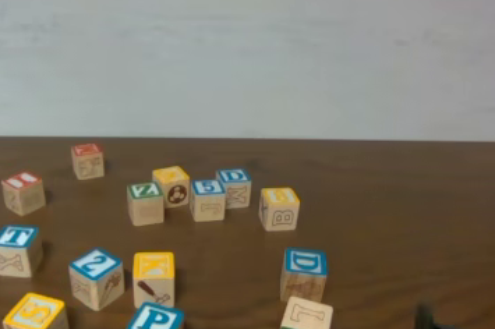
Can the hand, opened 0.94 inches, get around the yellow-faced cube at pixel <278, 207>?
No.
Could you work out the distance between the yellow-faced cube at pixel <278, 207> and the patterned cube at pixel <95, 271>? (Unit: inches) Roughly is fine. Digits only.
7
